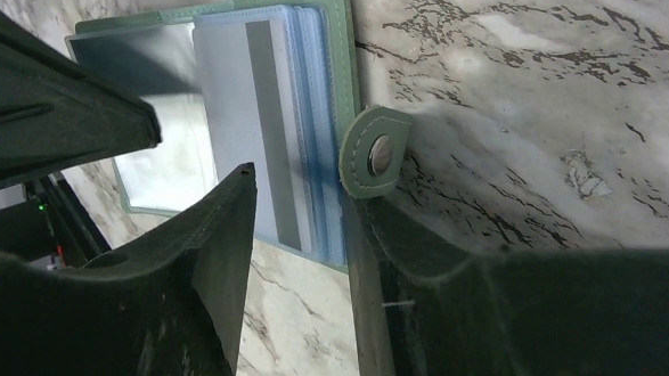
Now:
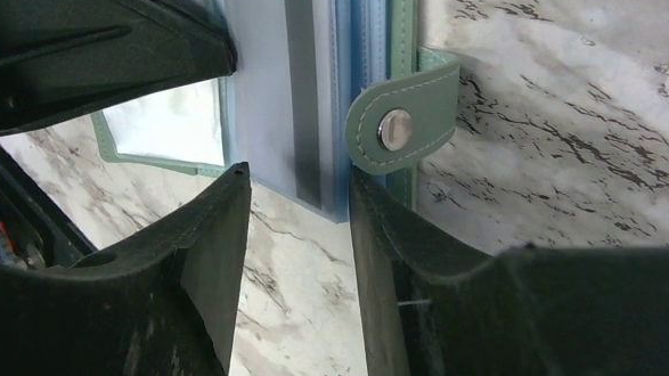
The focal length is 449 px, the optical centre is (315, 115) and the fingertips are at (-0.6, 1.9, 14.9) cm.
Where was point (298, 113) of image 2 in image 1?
[270, 164]
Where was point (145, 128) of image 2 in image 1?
[155, 184]
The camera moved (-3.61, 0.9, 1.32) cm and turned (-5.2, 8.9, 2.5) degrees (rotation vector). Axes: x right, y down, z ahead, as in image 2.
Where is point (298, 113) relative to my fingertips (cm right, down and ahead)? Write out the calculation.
Same point in image 1: (270, 164)
Lens distortion: small
Corrected for the turn = (270, 164) rotated by (5.2, -8.9, -2.5) degrees = (200, 127)
Shift in x = 200 − 298 = -98 px
Pixels from centre = 200 − 315 = -115 px
Depth = (focal length × move right − pixels from centre × move ahead) ÷ shift = (449 × (-3.61) − (-115) × 1.32) ÷ (-98) = (-1620.89 − (-151.8)) ÷ (-98) = -1469.09 ÷ (-98) = 15.0 cm
Right of the camera = (x − centre x) × depth ÷ focal length = (298 − 315) × 15.0 ÷ 449 = -0.6 cm
Down from the camera = (y − centre y) × depth ÷ focal length = (113 − 115) × 15.0 ÷ 449 = -0.1 cm
Offset = (right, down, depth) − fingertips = (-0.6, -0.1, 15.0) − (-0.6, 1.9, 14.9) = (0.0, -2.0, 0.1) cm
Between the fingers? no
